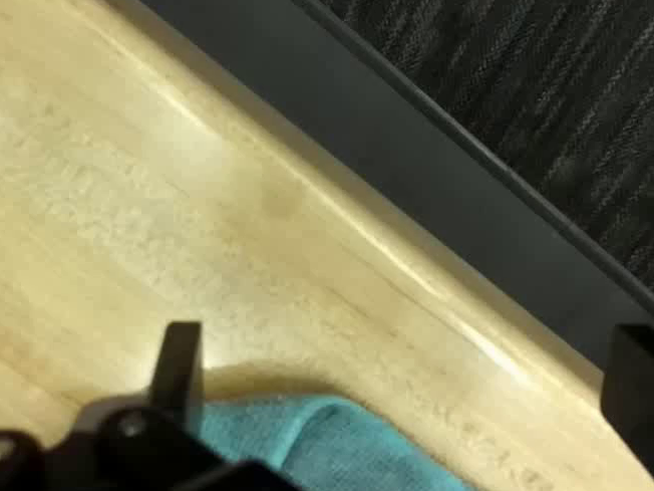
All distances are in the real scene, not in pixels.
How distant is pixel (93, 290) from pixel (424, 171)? around 35.0 inches
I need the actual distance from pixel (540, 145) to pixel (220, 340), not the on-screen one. around 37.5 inches
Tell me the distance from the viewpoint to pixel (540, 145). around 42.6 inches
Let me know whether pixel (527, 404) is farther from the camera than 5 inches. yes
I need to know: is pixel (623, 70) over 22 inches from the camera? yes
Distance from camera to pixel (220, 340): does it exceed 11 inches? no
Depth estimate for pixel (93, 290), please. around 8.0 inches
